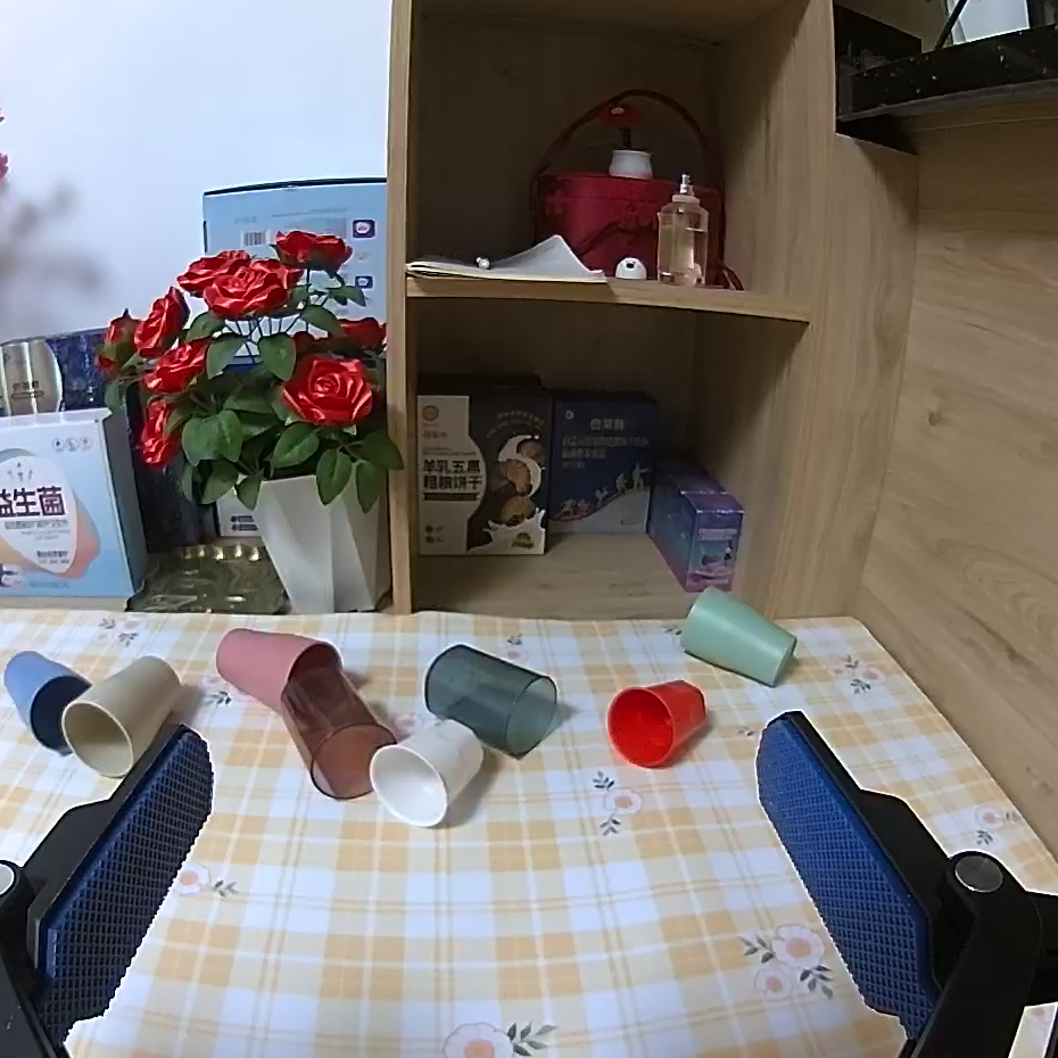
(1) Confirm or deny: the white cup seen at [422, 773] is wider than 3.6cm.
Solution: yes
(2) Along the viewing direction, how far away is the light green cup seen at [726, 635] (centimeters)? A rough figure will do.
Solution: Roughly 66cm from the viewpoint.
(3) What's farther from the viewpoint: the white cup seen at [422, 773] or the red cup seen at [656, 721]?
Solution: I'd go with the red cup.
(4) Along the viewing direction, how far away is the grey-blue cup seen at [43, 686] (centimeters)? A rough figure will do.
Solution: Approximately 50cm.
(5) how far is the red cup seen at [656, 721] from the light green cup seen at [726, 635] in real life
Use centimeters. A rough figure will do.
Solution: About 14cm apart.
